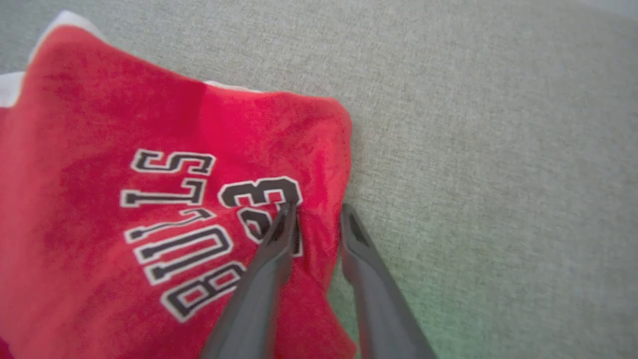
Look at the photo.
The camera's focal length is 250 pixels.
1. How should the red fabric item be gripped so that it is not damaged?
It should be pinched gently at a fold and lifted slowly, so that the fabric and print are not pulled hard.
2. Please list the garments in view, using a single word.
Jersey
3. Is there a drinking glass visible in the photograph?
No, there is no drinking glass visible.
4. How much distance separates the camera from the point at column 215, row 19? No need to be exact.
~143 millimeters
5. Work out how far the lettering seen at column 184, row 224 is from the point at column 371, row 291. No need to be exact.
~70 millimeters
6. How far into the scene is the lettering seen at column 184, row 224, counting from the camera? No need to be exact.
~90 millimeters
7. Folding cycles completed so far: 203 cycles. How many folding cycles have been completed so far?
203 cycles
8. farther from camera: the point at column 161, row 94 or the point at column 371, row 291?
the point at column 161, row 94
